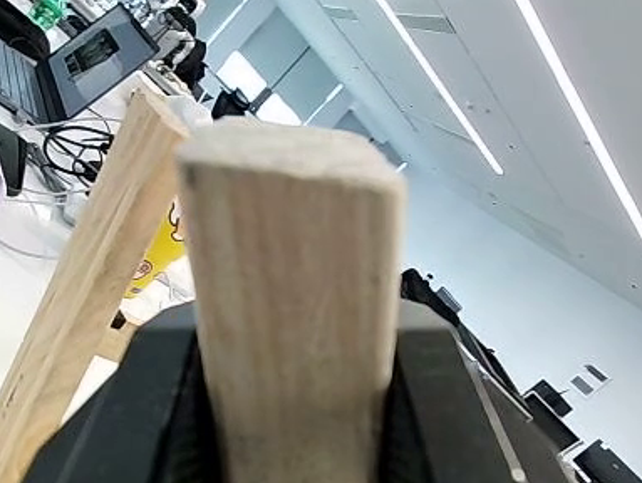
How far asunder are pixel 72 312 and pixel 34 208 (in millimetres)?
467

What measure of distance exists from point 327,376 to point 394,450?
0.012m

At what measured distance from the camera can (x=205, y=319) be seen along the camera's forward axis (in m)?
0.063

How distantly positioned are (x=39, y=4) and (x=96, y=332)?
1345mm

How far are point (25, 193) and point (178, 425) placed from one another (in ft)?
2.187

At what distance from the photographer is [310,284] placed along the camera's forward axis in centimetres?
6.1

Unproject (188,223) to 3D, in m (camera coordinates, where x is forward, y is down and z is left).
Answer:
(0.060, -0.002, 0.016)

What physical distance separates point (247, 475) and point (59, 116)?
0.945 metres

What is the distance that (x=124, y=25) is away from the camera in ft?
3.213

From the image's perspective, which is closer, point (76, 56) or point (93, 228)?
point (93, 228)

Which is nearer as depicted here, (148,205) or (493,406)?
(493,406)

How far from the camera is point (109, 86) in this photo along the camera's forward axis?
864 mm

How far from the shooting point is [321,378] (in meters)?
0.066

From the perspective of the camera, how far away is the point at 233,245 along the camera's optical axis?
60 mm

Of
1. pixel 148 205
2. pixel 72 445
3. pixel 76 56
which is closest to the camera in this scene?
pixel 72 445

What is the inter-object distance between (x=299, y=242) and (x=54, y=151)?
84.2 centimetres

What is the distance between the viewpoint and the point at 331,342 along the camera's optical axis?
64 millimetres

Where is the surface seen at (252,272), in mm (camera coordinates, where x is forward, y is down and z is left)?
(61, 4, 8)

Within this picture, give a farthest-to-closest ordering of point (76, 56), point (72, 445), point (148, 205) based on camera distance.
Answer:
point (76, 56)
point (148, 205)
point (72, 445)

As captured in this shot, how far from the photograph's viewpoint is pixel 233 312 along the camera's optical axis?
0.206 ft

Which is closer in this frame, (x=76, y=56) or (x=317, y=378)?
(x=317, y=378)

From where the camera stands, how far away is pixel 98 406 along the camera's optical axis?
59 mm

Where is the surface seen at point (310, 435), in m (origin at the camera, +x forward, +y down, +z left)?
(0.069, 0.027, 0.001)
